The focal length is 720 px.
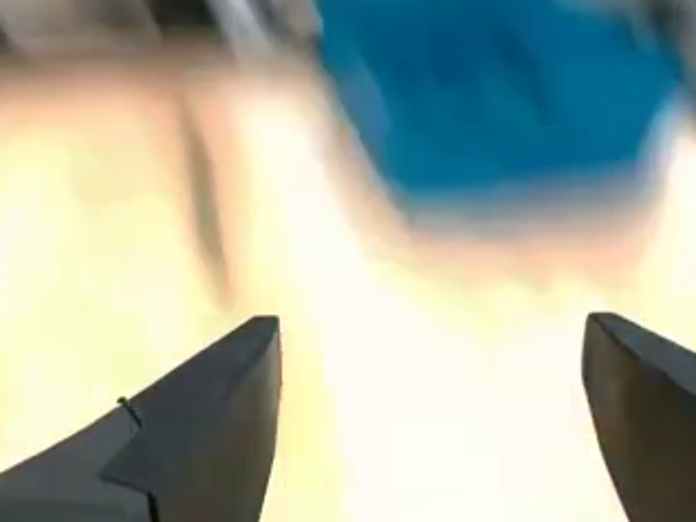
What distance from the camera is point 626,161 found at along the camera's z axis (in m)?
0.429

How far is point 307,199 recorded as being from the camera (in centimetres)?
39.7

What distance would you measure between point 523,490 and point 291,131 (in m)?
0.271

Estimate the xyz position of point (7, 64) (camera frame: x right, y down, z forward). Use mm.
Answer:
(-248, -143, 516)

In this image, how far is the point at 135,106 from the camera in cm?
47.4

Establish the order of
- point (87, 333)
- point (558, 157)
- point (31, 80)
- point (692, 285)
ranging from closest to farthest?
point (87, 333) < point (692, 285) < point (558, 157) < point (31, 80)

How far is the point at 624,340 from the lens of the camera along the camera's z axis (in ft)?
0.306

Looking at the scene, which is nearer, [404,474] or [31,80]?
[404,474]

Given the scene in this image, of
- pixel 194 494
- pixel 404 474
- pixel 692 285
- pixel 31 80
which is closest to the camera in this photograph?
pixel 194 494

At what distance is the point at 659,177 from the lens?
1.374 ft

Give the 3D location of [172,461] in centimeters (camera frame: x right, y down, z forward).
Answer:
(-1.6, 1.8, 6.5)

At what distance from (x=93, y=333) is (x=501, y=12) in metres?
0.438

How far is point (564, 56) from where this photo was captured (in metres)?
0.516

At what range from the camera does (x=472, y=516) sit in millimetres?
255

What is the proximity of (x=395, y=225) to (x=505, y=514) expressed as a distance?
0.168 m

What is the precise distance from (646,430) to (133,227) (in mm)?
327

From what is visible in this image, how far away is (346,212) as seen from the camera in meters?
0.388

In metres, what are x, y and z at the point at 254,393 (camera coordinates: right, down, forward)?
(-0.011, 0.016, 0.088)

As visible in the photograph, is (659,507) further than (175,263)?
No

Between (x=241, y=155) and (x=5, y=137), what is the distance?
0.149m

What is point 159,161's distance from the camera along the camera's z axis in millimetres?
423

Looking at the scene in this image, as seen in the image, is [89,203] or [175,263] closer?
[175,263]

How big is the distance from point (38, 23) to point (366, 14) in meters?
0.255
